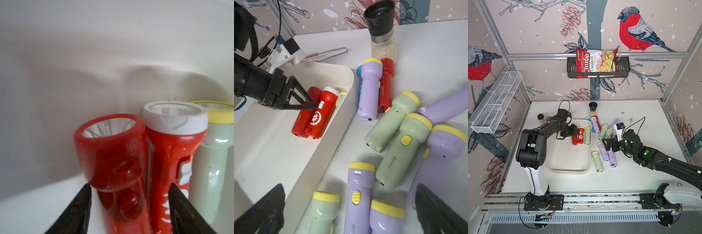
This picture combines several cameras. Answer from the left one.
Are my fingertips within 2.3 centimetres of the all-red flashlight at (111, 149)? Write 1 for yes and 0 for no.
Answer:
0
